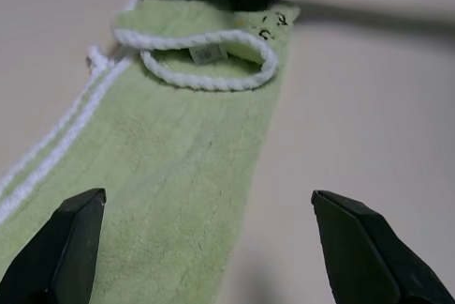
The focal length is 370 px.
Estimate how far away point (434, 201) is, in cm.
18.8
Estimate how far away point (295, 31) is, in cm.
31.1
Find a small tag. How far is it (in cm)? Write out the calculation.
Pixel: (205, 53)
Edge pixels: (192, 57), (225, 51)
Apparent span = √((225 - 192)² + (57 - 51)²) = 34 px
Real span ≈ 2.4 cm
Depth = focal length · real span / apparent span = 370 · 2.4 / 34 = 26.1 cm
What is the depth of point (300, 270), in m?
0.163
